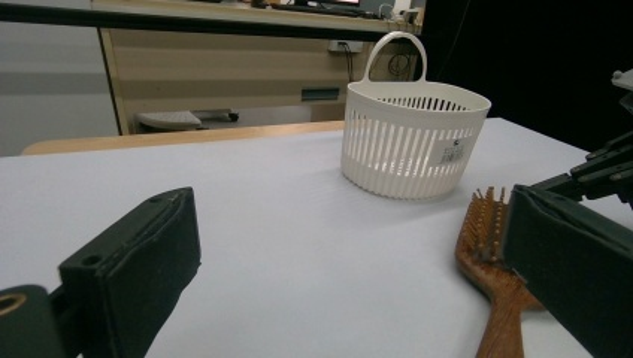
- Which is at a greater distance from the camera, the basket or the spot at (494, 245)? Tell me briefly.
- The basket is further away.
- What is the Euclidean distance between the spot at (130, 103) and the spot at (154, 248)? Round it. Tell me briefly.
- I get 57 inches.
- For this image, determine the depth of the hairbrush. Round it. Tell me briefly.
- Close to 10 inches.
